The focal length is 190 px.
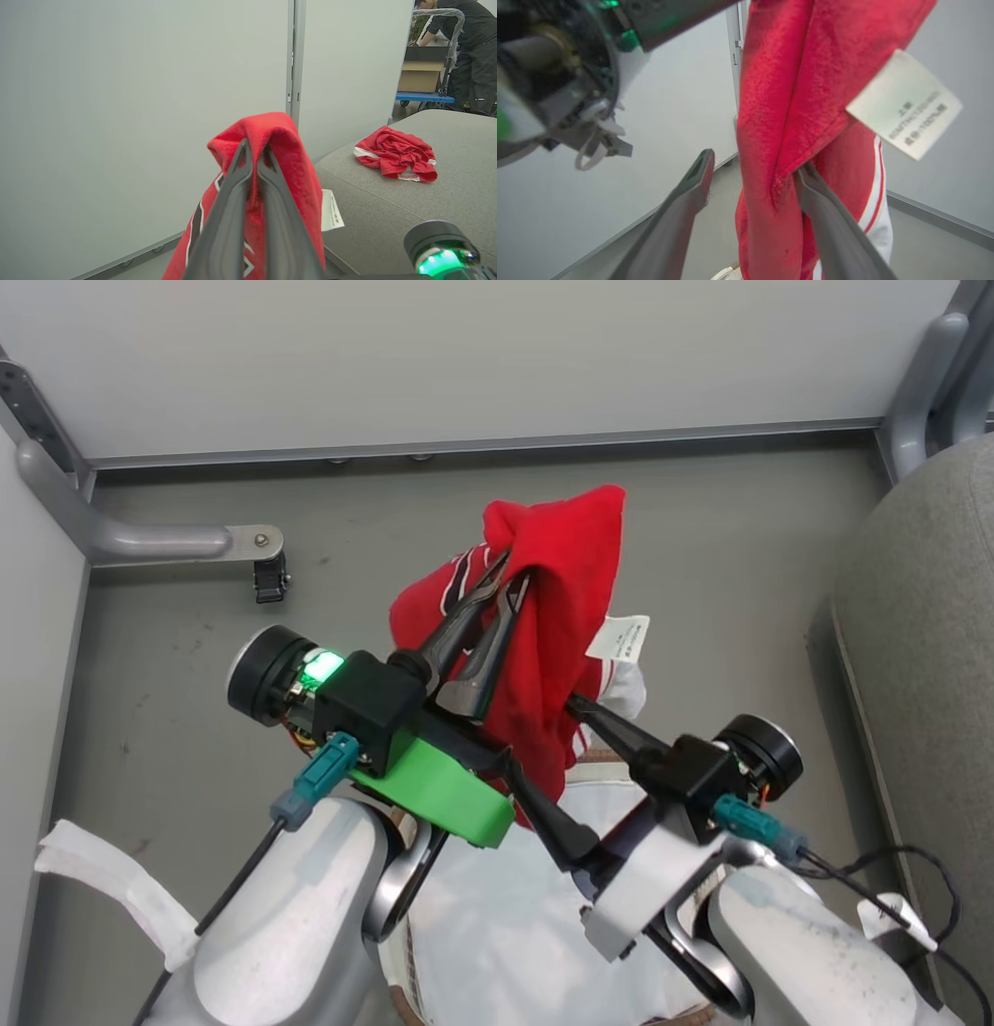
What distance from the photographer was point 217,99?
583mm

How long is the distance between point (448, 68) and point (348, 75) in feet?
4.531

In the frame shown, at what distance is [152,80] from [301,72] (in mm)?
535

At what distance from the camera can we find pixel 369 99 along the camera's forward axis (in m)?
1.077

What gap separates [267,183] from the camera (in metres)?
0.075

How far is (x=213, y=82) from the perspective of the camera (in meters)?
0.558

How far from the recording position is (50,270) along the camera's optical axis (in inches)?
18.02

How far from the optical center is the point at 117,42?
0.402 meters

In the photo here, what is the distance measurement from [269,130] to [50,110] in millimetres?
518

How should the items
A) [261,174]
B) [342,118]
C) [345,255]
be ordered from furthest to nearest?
1. [342,118]
2. [345,255]
3. [261,174]

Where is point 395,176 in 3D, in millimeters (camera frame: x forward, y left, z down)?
(439, -348, 102)

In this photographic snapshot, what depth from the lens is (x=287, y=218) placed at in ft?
0.205

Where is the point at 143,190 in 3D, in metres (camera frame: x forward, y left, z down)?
(0.539, 0.306, 0.166)

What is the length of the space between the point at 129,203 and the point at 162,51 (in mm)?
426

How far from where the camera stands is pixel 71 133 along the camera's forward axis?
0.409 m

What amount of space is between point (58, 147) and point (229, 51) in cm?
48.5

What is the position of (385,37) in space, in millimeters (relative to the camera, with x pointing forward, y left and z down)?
(981, -729, -514)

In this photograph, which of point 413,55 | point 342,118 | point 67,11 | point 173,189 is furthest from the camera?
point 413,55

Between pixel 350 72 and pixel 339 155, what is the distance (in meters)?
0.533

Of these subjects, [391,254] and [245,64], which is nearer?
[391,254]

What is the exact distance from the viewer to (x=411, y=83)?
1686 millimetres

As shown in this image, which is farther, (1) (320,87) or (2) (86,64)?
(1) (320,87)
